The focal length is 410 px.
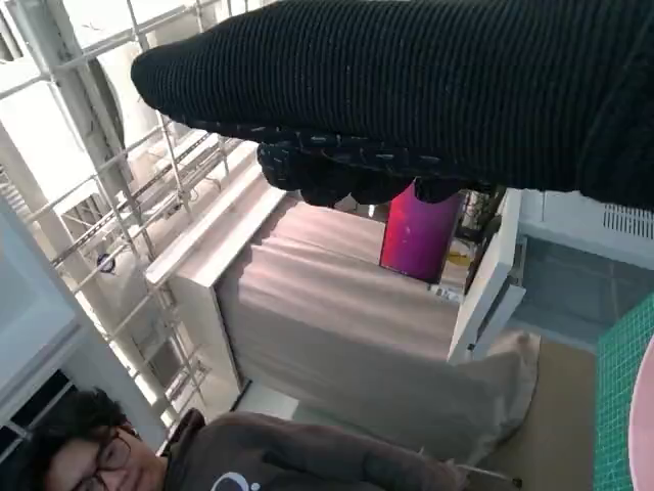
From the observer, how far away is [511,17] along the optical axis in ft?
0.207

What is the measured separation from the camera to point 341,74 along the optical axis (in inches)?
2.83

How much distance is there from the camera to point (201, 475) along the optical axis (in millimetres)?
709

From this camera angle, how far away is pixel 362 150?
80 millimetres

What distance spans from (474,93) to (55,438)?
0.856m

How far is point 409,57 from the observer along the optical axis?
0.223 feet

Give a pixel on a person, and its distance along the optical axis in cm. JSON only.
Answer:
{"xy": [236, 454], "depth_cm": 72.4}

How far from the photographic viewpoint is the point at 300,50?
0.243 ft

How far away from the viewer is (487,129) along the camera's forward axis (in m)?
0.067

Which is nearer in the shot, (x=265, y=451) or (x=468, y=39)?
(x=468, y=39)

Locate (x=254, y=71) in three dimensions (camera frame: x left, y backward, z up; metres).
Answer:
(0.014, -0.079, 0.033)

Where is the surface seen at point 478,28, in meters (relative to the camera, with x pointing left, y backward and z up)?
(-0.024, -0.064, 0.034)

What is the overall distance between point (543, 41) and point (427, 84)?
0.68 inches

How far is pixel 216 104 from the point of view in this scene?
3.36 inches

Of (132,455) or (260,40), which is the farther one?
(132,455)

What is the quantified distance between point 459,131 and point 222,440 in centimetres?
80.8

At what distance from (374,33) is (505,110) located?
26mm
